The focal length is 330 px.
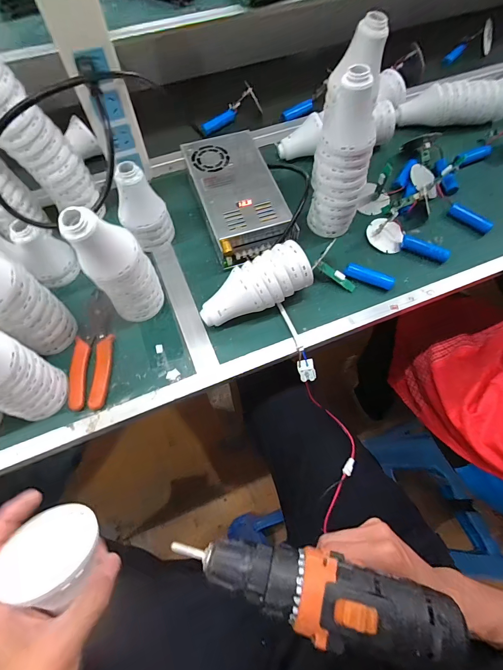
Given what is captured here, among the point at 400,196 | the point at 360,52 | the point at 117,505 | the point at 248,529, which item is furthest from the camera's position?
the point at 117,505

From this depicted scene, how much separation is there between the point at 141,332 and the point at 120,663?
1.425ft

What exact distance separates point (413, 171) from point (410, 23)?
18.60 inches

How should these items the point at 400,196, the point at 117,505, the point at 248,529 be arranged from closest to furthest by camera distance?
the point at 400,196 → the point at 248,529 → the point at 117,505

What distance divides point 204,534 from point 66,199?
0.97 metres

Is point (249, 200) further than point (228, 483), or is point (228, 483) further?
point (228, 483)

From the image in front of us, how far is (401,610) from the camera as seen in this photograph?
0.754 feet

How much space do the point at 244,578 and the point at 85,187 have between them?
516mm

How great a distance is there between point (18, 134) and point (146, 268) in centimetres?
21.3

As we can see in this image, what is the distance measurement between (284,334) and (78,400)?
0.27 m

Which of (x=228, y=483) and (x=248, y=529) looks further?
(x=228, y=483)

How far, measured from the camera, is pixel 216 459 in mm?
1071

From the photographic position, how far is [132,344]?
1.450 feet

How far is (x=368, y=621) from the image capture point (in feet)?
0.74

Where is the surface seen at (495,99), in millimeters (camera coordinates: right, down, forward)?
(425, -411, 582)

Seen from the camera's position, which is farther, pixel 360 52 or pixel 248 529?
pixel 248 529

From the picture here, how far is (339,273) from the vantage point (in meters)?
0.48

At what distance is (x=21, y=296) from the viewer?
1.164 ft

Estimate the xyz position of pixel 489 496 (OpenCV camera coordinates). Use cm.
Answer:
(39.7, 26.9, 55.7)

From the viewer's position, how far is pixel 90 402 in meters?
0.40

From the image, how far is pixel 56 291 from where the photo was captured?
0.48 metres

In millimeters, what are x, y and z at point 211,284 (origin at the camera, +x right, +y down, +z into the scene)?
(-57, -73, 479)

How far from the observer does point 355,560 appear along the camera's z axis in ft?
0.93
